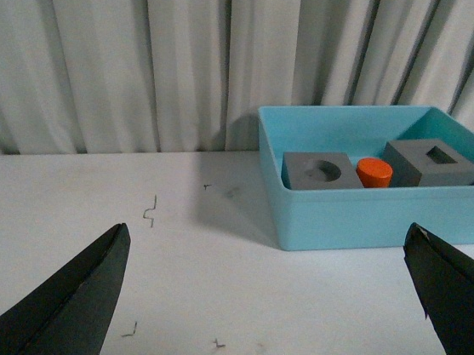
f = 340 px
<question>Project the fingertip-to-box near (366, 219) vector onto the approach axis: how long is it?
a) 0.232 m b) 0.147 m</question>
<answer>a</answer>
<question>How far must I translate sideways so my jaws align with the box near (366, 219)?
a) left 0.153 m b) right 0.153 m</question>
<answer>b</answer>
